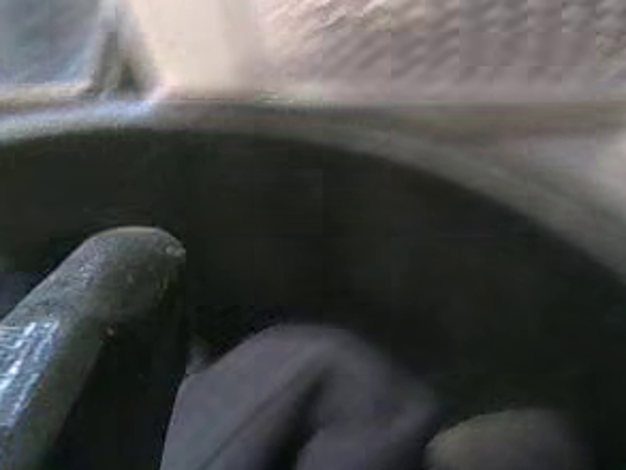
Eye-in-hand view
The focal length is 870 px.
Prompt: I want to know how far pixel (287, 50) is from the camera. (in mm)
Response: 188mm

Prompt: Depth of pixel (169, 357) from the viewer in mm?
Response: 91mm

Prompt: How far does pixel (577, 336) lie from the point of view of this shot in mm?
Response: 175mm

